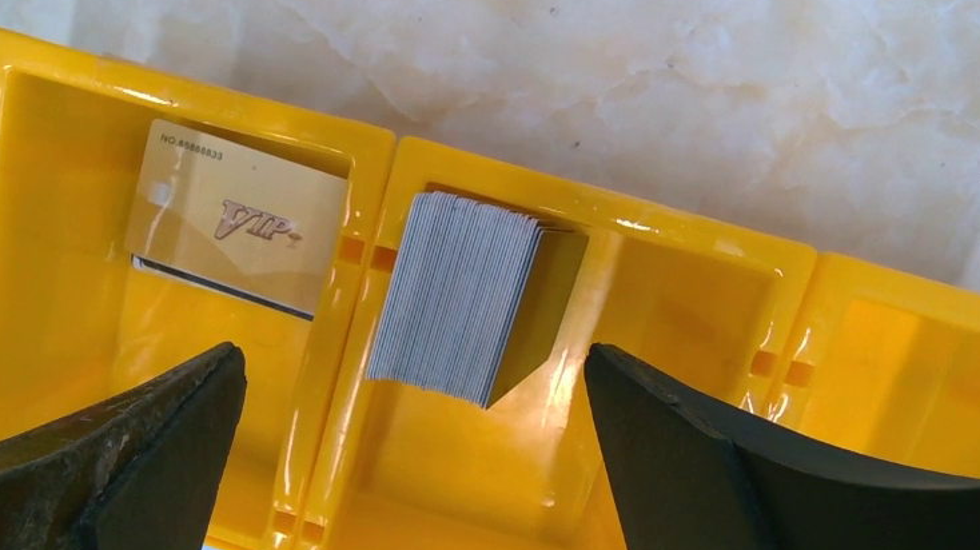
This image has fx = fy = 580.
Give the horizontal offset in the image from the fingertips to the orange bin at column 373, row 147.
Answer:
1.2cm left
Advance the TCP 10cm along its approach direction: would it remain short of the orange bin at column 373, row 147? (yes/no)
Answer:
no
